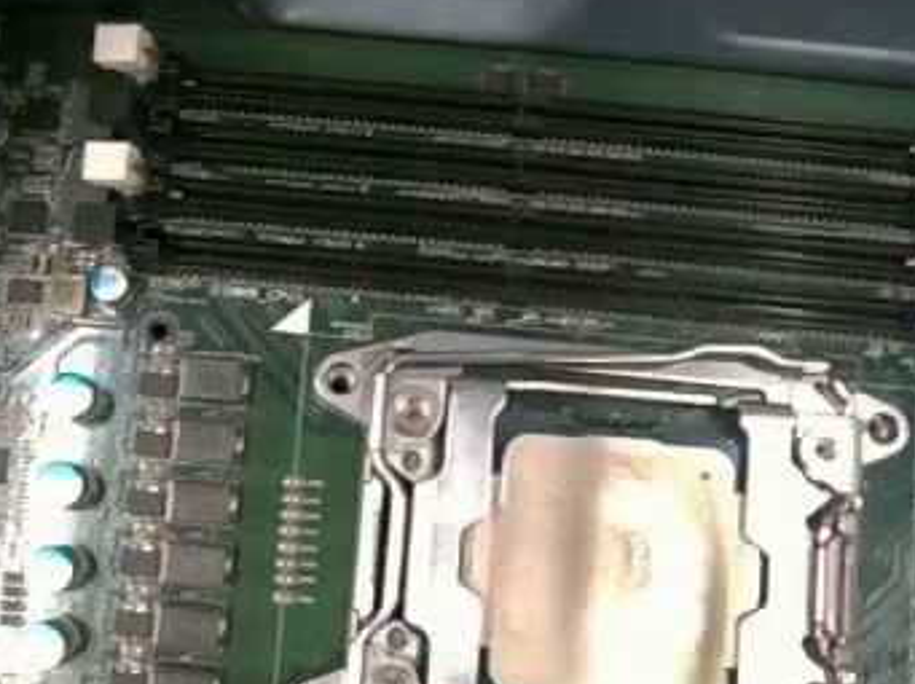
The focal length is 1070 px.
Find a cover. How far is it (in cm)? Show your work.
Pixel: (411, 532)
Edges: (358, 563), (854, 584)
Size in the image = √((854 − 358)² + (584 − 563)²) = 496 px
Actual size ≈ 8.2 cm
Depth = focal length × actual size / size in the image = 1070 × 8.2 / 496 = 17.7 cm
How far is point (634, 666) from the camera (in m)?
0.171
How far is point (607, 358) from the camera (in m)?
0.182
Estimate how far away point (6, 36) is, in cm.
19.0
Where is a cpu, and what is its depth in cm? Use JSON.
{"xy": [613, 564], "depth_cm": 17.3}
